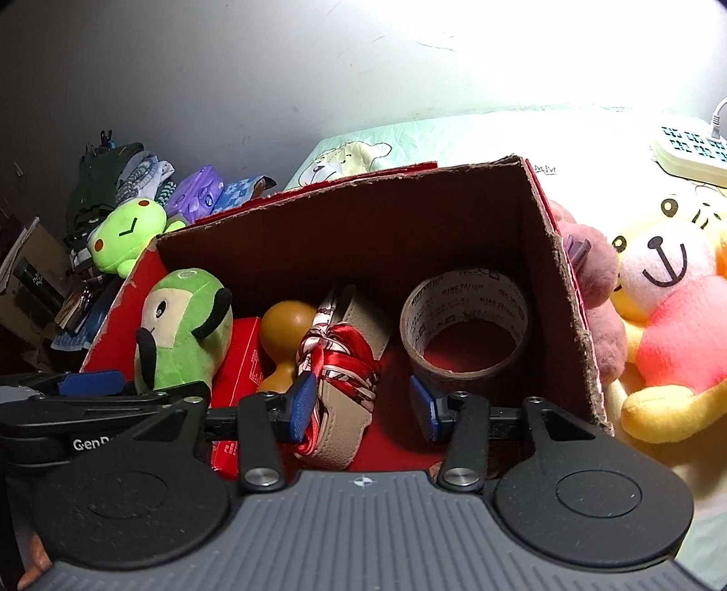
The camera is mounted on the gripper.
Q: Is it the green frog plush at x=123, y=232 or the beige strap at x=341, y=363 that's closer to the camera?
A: It's the beige strap.
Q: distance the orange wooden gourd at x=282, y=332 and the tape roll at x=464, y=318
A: Best guess: 0.136 m.
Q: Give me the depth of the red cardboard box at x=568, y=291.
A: It's about 0.104 m away.
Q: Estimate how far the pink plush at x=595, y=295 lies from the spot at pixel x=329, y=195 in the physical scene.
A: It comes to 0.159 m.
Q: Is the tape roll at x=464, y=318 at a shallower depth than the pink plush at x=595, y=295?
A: no
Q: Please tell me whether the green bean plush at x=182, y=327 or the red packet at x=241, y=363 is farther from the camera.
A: The farther one is the red packet.
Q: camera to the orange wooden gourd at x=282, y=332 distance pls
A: Somewhere near 0.239 m.
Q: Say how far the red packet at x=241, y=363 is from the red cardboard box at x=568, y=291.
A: About 0.219 m.
